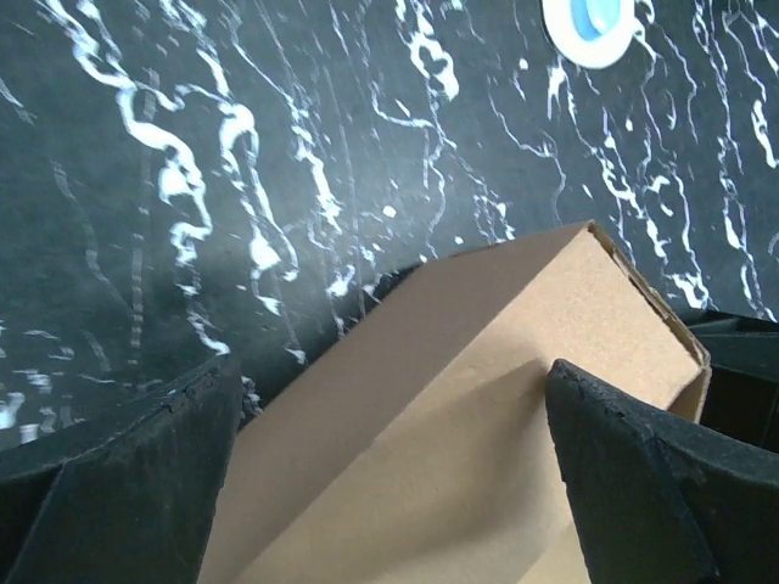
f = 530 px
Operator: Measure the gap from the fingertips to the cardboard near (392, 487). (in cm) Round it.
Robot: 3 cm
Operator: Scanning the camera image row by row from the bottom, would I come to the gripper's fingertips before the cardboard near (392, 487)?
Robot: no
